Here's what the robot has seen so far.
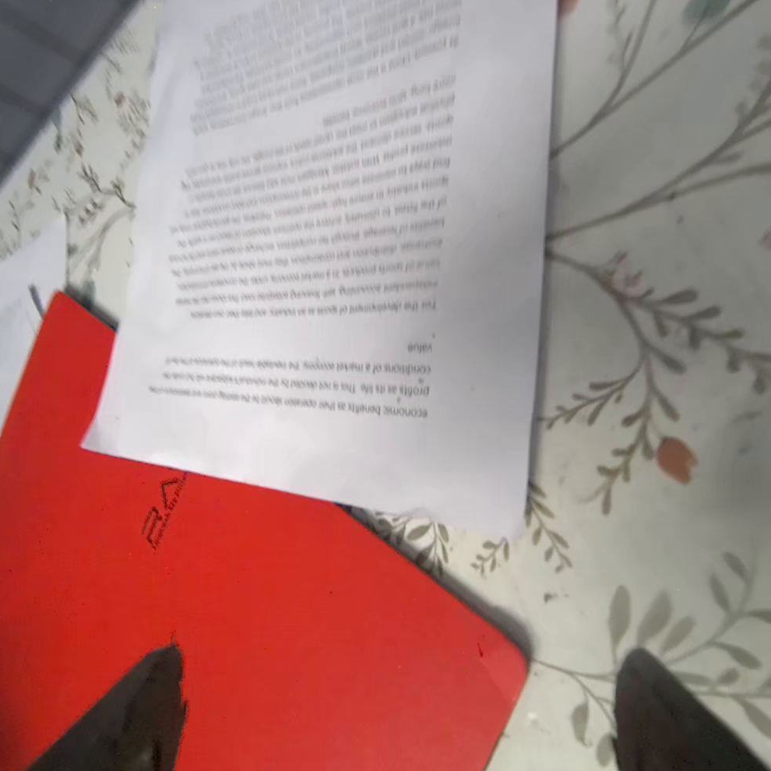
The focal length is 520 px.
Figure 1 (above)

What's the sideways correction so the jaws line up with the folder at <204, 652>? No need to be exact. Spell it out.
Seventy-three millimetres left
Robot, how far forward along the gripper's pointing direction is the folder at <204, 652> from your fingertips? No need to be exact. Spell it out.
Seventy-six millimetres
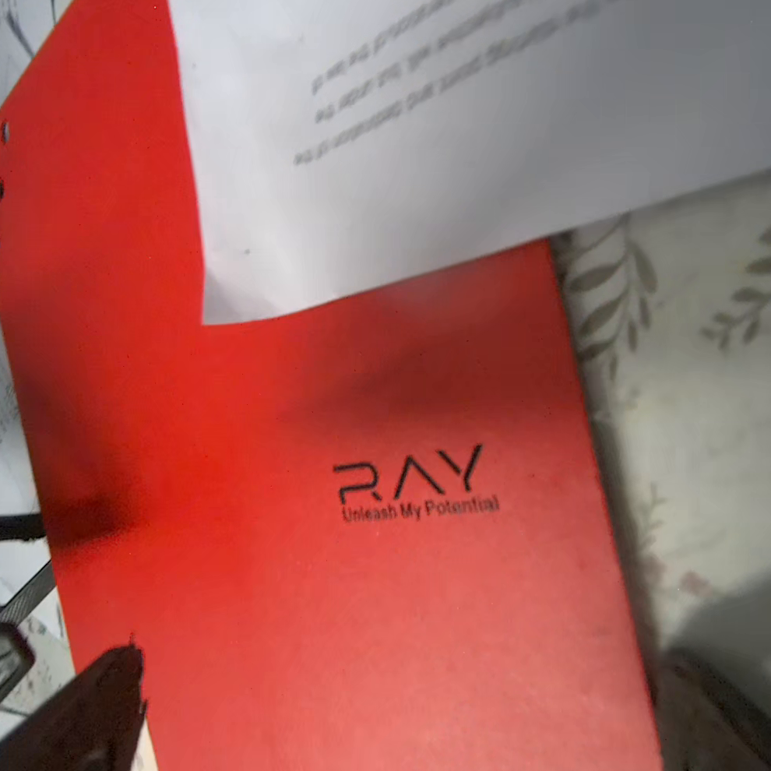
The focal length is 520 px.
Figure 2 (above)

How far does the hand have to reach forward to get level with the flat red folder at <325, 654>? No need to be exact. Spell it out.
Thirty-two millimetres
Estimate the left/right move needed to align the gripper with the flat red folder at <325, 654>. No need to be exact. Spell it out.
Eighteen millimetres left
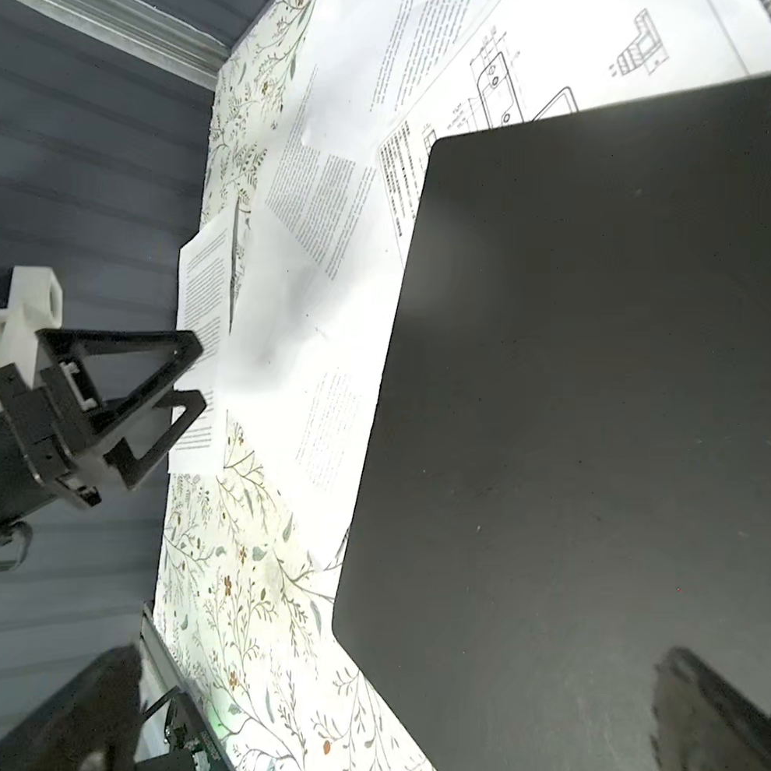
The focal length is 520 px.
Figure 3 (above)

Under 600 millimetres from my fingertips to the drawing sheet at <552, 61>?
Yep
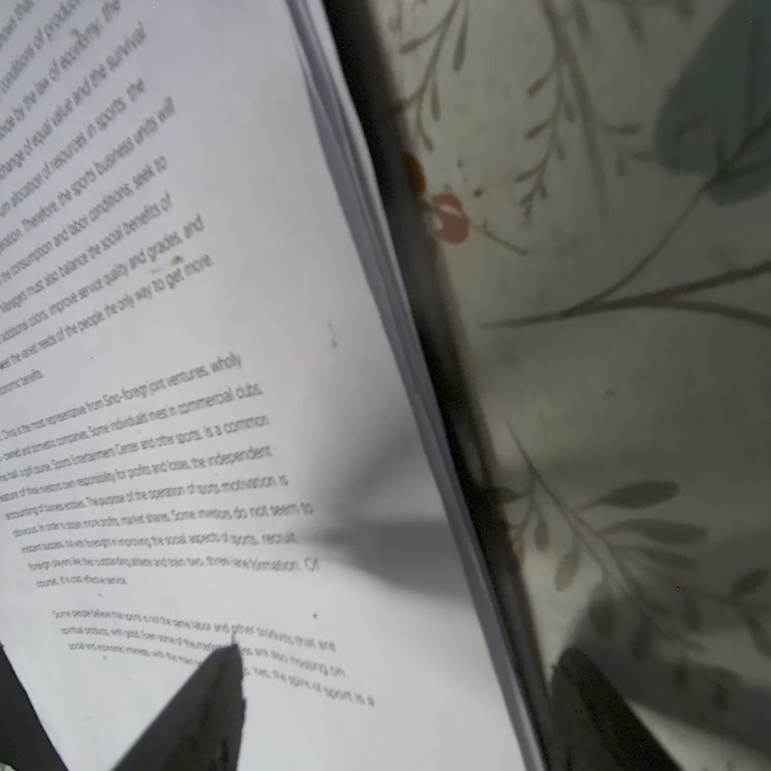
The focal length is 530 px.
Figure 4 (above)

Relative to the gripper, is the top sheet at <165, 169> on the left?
Yep
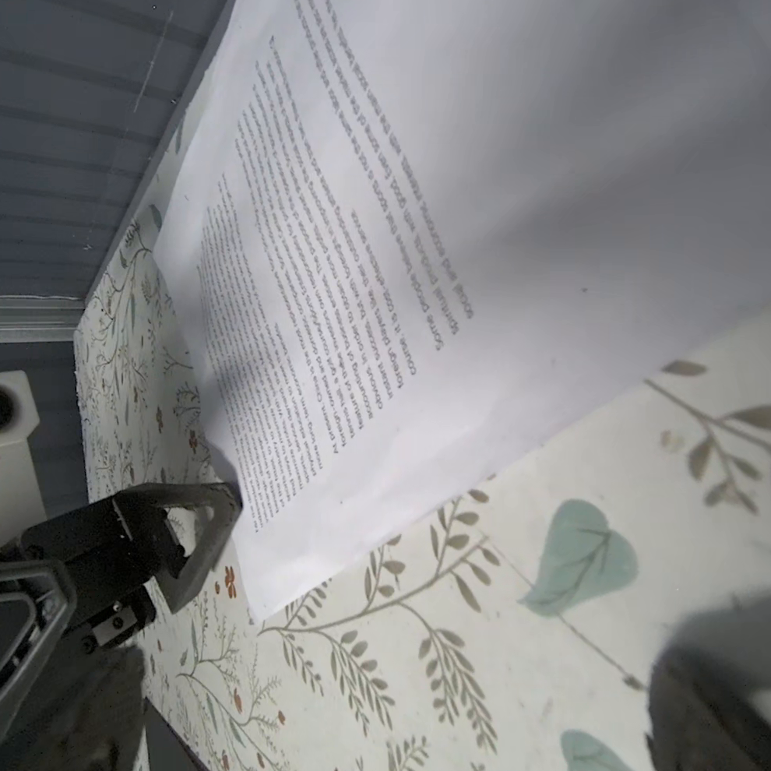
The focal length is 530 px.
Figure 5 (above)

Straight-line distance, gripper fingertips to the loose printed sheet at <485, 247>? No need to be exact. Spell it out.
Eighty-seven millimetres
